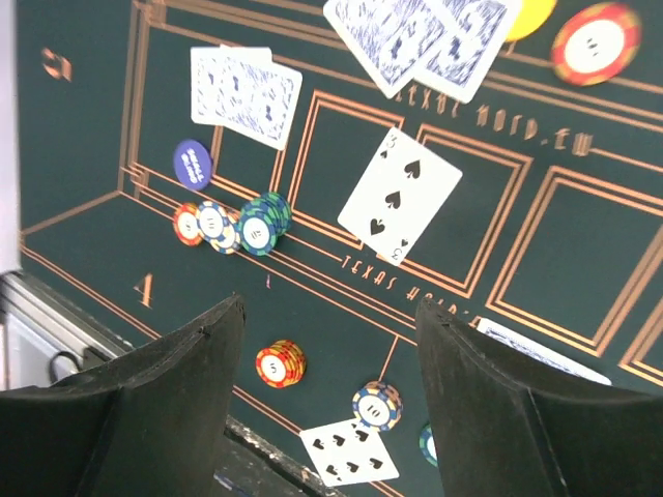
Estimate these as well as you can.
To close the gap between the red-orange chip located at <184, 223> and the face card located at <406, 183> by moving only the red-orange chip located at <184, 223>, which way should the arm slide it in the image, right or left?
right

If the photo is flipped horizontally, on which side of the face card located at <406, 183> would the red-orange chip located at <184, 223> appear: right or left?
right

